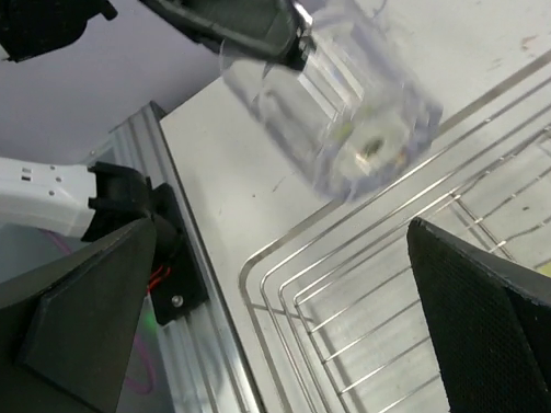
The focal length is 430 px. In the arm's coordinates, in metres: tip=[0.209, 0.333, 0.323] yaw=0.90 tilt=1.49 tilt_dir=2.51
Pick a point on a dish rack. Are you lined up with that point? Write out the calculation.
Dish rack: at (521, 179)
Spot straight below the gripper: (425, 364)
Gap right in the image ≈ 0.124 m
Gap up in the image ≈ 0.162 m
Image right, in the arm's axes = (cos(yaw), sin(yaw)) = (cos(0.90), sin(0.90)) = (0.622, 0.783)
Image up, in the arm's axes = (-sin(yaw), cos(yaw)) = (-0.783, 0.622)
Move = gap right * image right + gap up * image up = 0.124 * (0.622, 0.783) + 0.162 * (-0.783, 0.622) = (-0.050, 0.198) m
Goal = tip + move = (0.209, 0.333) + (-0.050, 0.198) = (0.159, 0.531) m
Distance to move = sqrt((-0.050)^2 + 0.198^2) = 0.204 m
Lined up (within 0.02 m)? 0.204 >= 0.02, so no
